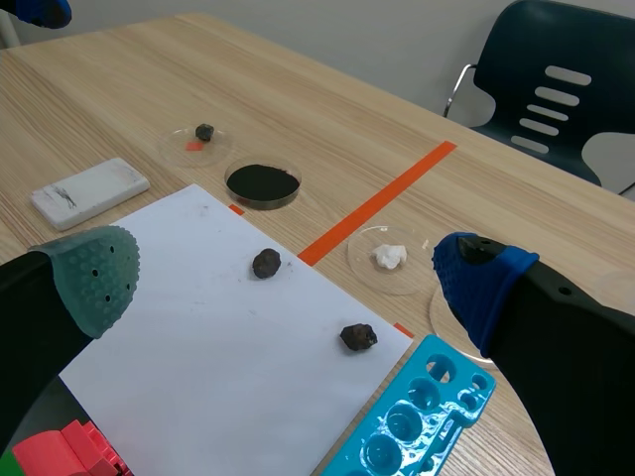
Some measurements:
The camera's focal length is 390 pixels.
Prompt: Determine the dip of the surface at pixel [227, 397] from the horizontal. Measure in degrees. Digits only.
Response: 0

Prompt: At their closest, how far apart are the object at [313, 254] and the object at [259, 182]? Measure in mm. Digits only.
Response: 60

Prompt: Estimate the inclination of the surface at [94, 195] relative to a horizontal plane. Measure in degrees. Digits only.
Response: 2

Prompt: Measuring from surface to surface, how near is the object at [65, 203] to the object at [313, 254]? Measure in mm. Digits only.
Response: 185

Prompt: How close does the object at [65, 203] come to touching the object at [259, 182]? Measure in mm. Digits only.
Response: 82

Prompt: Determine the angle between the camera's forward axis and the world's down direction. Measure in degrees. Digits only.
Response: 44

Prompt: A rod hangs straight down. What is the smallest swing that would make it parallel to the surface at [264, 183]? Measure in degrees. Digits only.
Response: 89

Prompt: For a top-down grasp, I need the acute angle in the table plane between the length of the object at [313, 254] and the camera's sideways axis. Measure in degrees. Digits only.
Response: 49

